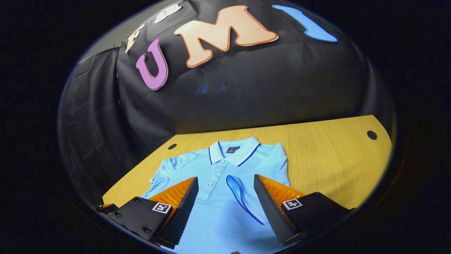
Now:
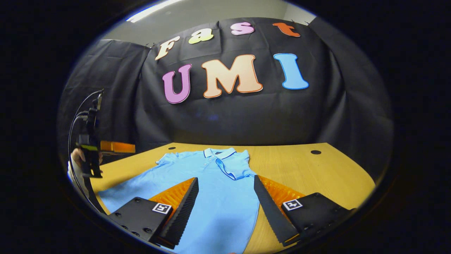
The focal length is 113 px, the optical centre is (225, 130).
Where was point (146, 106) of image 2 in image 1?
[133, 102]
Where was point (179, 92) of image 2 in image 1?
[157, 74]
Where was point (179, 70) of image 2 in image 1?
[148, 49]
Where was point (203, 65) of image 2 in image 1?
[175, 32]
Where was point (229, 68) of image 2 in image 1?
[213, 23]
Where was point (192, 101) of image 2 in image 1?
[176, 78]
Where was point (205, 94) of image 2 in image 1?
[189, 63]
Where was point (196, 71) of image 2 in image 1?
[169, 42]
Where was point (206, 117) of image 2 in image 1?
[202, 95]
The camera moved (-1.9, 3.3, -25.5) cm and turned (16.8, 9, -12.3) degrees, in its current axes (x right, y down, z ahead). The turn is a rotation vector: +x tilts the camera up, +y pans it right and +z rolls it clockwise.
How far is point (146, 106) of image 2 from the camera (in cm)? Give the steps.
Match in image 1: (133, 102)
Lens distortion: too large to triangulate
Depth ≈ 79.6 cm
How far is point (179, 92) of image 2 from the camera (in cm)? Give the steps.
Match in image 1: (157, 74)
Lens distortion: too large to triangulate
Depth ≈ 70.7 cm
